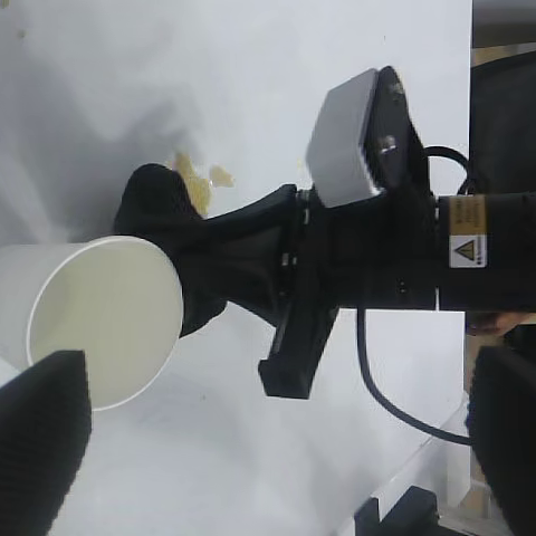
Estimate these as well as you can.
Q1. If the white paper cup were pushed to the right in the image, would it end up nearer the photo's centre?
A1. Yes.

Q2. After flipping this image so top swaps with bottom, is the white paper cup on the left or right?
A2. Left.

